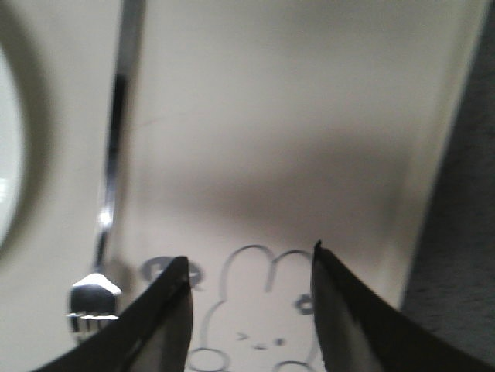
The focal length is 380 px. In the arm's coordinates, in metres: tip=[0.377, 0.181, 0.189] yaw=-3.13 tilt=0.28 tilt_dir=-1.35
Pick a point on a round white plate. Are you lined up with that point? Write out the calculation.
Round white plate: pixel (12, 185)
Where the gripper would land: (262, 228)
Offset right in the image ≈ -0.115 m
Offset up in the image ≈ 0.025 m
Image right, in the arm's axes = (cos(yaw), sin(yaw)) = (cos(-3.13), sin(-3.13)) = (-1.000, -0.012)
Image up, in the arm's axes = (-sin(yaw), cos(yaw)) = (0.012, -1.000)
Move = offset right * image right + offset up * image up = -0.115 * (-1.000, -0.012) + 0.025 * (0.012, -1.000) = (0.115, -0.024) m
Target = tip + move = (0.377, 0.181) + (0.115, -0.024) = (0.492, 0.157) m
Length of the move = sqrt(0.115^2 + (-0.024)^2) = 0.117 m
Lined up (within 0.02 m)? 0.117 >= 0.02, so no
